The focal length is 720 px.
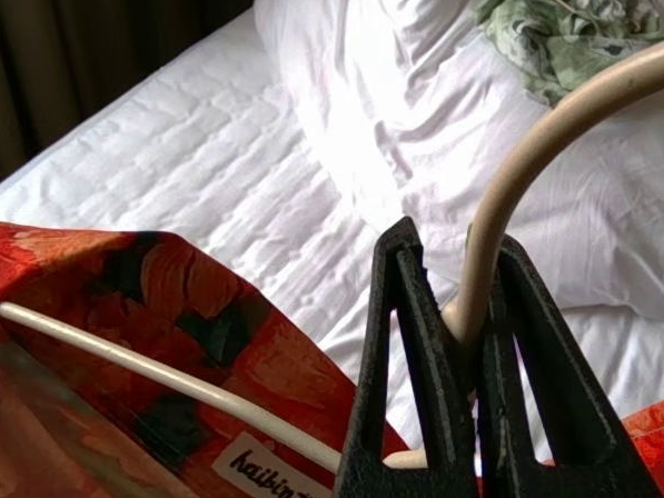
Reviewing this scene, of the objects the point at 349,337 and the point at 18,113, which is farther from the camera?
the point at 18,113

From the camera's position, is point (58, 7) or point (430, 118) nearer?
point (430, 118)

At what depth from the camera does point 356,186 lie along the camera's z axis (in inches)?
44.46

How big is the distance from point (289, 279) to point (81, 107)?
3.619ft

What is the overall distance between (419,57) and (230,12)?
4.363 feet

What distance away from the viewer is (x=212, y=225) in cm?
112.2

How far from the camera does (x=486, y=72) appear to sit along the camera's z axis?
3.243 feet

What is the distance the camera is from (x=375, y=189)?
1.10 meters

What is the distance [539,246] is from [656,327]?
0.24 metres

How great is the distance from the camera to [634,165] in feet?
3.12

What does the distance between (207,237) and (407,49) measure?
405 mm

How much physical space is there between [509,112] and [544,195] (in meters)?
0.12

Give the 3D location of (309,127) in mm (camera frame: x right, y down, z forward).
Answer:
(-36, -205, 1233)

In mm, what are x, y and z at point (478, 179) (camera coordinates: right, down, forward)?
(205, -96, 990)

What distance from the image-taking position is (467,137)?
100.2 cm

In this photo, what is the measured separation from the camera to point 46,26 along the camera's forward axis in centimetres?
173.9

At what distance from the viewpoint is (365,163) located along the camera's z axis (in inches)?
43.71

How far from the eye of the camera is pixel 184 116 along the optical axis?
50.33 inches

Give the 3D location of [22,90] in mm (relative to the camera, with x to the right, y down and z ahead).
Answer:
(-738, -379, 1806)

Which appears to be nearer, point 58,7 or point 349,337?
point 349,337

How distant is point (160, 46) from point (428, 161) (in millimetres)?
1300
